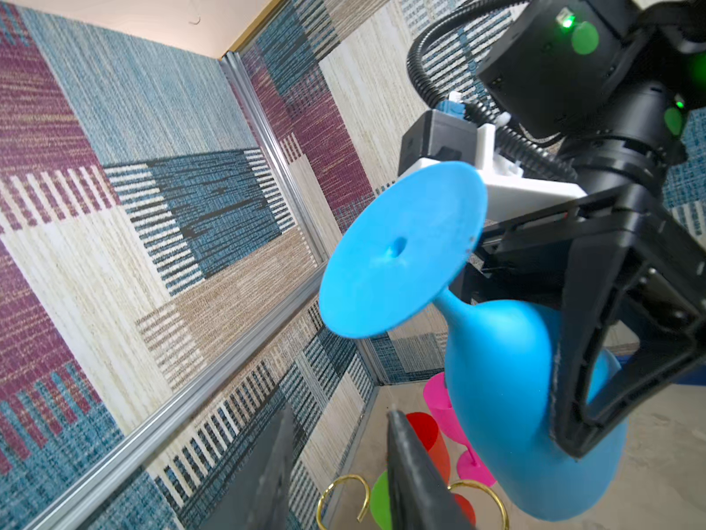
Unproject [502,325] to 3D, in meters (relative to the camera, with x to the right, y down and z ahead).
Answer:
(0.062, 0.023, 0.127)

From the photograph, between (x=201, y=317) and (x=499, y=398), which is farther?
(x=201, y=317)

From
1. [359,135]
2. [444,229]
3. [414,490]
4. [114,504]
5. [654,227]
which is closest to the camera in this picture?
[414,490]

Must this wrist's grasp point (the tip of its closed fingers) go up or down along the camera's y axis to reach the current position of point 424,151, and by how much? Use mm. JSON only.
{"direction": "up", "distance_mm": 99}

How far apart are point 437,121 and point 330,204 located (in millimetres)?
672

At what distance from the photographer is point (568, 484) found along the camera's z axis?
139 millimetres

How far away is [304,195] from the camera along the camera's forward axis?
82.1 cm

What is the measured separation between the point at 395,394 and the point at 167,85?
866 mm

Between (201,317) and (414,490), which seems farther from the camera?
(201,317)

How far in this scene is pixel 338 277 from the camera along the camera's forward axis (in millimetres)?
127

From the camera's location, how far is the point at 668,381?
131 mm

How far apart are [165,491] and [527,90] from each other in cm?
59.3

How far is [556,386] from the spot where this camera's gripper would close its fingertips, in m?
0.093

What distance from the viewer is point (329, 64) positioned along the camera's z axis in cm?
66.2

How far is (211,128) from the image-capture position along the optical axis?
2.084 ft

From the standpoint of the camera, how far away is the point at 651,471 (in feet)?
1.494

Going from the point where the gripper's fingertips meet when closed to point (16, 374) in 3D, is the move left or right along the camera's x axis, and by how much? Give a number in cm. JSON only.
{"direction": "left", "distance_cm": 36.7}

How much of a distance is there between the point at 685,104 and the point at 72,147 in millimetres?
637

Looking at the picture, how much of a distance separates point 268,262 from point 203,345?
0.765ft

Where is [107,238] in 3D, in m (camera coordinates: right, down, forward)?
(-0.358, -0.037, 0.414)

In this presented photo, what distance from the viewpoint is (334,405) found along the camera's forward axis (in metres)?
0.761

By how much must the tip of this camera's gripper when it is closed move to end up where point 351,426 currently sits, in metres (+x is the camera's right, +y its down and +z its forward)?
(-0.003, 0.347, 0.694)

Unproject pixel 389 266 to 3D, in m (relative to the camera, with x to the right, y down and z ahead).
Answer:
(0.013, 0.000, 0.109)

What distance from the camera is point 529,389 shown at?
0.126 m

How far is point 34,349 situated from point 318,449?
0.543 metres

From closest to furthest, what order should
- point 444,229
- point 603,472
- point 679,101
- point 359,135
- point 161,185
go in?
point 444,229 → point 603,472 → point 679,101 → point 161,185 → point 359,135

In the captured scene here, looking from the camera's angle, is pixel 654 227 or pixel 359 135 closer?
pixel 654 227
